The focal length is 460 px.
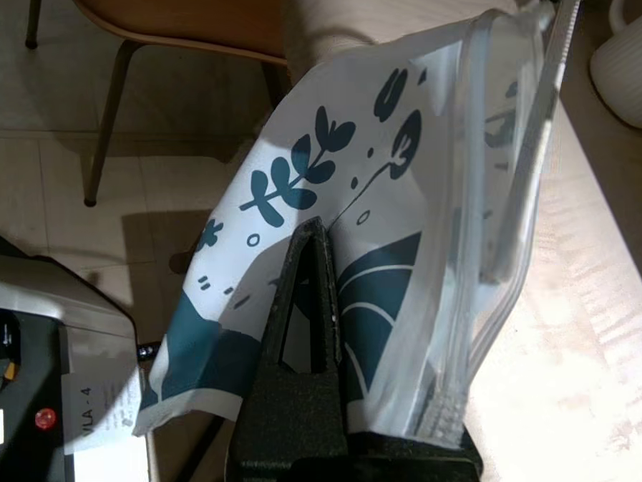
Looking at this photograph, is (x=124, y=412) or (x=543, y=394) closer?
(x=543, y=394)

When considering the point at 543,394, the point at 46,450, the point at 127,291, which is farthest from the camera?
the point at 127,291

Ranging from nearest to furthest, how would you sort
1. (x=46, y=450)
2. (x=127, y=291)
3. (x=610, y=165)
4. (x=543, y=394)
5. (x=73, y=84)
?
(x=543, y=394)
(x=610, y=165)
(x=46, y=450)
(x=127, y=291)
(x=73, y=84)

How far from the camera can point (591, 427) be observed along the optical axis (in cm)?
28.3

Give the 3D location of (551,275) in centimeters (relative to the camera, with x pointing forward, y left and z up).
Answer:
(31.8, -15.5, -2.3)

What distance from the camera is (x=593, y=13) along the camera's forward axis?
19.11 inches

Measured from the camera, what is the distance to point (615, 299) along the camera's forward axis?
1.124 feet

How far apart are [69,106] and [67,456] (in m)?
0.806

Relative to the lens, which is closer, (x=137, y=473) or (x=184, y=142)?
(x=137, y=473)

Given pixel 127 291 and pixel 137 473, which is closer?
pixel 137 473

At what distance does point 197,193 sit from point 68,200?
11.36 inches

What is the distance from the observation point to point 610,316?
0.333 meters

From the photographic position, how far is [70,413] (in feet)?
1.983

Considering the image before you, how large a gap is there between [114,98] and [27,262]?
29.4cm

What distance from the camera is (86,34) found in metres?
1.136

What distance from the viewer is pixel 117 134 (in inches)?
42.31

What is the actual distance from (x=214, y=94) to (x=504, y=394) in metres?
1.161

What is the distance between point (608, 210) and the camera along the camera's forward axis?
37.8cm

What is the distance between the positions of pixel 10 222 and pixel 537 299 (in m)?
0.981

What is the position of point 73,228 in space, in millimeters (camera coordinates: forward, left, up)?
(946, 530, 28)

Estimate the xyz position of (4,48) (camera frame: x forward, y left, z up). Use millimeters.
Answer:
(1032, 746, 455)

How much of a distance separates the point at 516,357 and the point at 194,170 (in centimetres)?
98.4

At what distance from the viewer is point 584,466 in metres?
0.268
